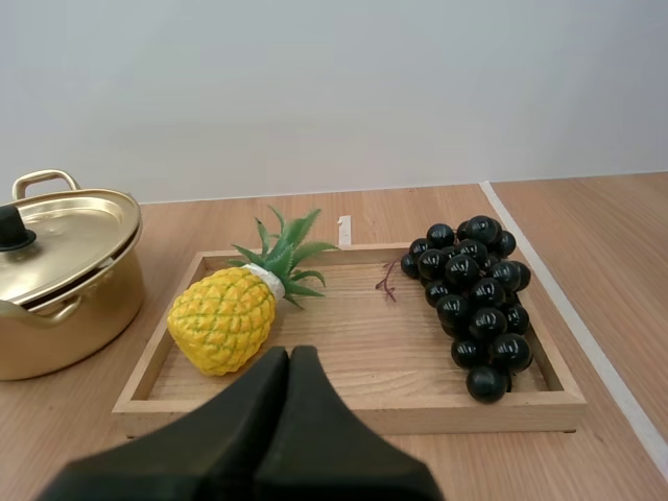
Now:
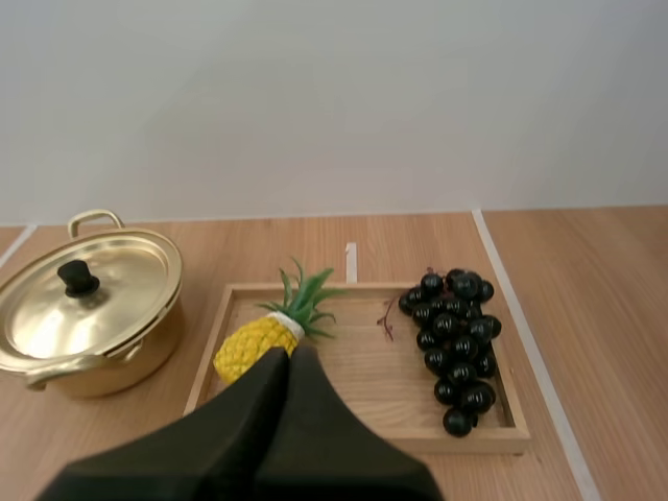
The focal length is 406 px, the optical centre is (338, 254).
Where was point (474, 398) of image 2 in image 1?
[506, 348]
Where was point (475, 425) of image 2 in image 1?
[509, 389]
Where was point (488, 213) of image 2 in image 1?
[498, 184]
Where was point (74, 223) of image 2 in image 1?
[20, 184]
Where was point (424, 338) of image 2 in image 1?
[434, 290]
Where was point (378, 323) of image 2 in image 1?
[377, 287]
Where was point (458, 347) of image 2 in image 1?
[480, 292]
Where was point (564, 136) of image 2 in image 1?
[578, 88]
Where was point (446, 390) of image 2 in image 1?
[467, 349]
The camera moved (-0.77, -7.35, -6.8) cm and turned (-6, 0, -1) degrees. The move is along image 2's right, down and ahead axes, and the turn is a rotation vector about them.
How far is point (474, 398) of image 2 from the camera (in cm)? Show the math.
Match in image 1: (506, 348)
Lens distortion: small
Without the rotation = (506, 348) rotated by (6, 0, 1) degrees = (502, 307)
Disparity in y = 307 - 398 = -91 px
Pixels from centre = 307 - 254 = 53 px
Depth = (focal length · move down - pixels from centre · move ahead) / disparity = (406 · (-7.35) - 53 · (-6.8)) / (-91) = (-2984.1 - (-360.4)) / (-91) = -2623.7 / (-91) = 28.8 cm
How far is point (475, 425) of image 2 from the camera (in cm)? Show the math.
Match in image 1: (509, 389)
Lens distortion: small
Without the rotation = (509, 389) rotated by (6, 0, 1) degrees = (502, 346)
Disparity in y = 346 - 425 = -79 px
Pixels from centre = 346 - 254 = 92 px
Depth = (focal length · move down - pixels from centre · move ahead) / disparity = (406 · (-7.35) - 92 · (-6.8)) / (-79) = (-2984.1 - (-625.6)) / (-79) = -2358.5 / (-79) = 29.9 cm
